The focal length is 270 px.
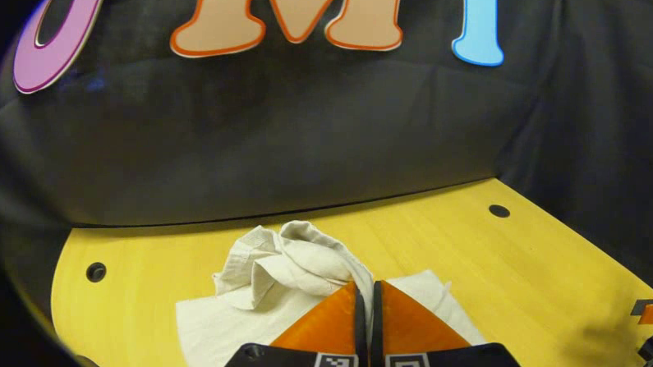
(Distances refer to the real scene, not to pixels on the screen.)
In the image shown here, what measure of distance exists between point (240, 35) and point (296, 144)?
0.665 feet

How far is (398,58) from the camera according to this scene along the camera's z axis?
1.228 feet

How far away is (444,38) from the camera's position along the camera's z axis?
0.374 metres

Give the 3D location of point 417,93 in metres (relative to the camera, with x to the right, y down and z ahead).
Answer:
(0.158, -0.184, 0.421)

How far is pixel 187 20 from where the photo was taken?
0.225 metres

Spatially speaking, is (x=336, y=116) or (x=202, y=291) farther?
(x=336, y=116)

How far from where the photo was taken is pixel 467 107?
46.9 cm

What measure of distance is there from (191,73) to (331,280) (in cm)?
30.7

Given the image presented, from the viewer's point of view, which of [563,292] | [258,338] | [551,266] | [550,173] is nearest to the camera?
[258,338]

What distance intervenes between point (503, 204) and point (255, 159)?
58.3 cm

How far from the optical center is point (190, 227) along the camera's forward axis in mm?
438

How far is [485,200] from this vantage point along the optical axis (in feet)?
1.860

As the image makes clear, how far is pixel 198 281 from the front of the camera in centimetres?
33.3

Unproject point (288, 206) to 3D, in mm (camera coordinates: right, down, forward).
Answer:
(-69, 47, 469)

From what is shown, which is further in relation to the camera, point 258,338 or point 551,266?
point 551,266

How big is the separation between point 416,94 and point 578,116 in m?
0.691

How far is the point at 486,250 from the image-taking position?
16.32 inches

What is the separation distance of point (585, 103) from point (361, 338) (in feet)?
3.274

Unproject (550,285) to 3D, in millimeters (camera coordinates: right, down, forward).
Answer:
(386, 222, 309)

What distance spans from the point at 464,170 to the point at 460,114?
0.578 feet

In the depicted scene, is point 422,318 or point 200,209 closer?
point 422,318

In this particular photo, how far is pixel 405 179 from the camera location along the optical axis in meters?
0.521

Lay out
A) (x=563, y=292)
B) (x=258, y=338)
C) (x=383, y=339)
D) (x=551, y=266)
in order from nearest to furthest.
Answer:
1. (x=383, y=339)
2. (x=258, y=338)
3. (x=563, y=292)
4. (x=551, y=266)
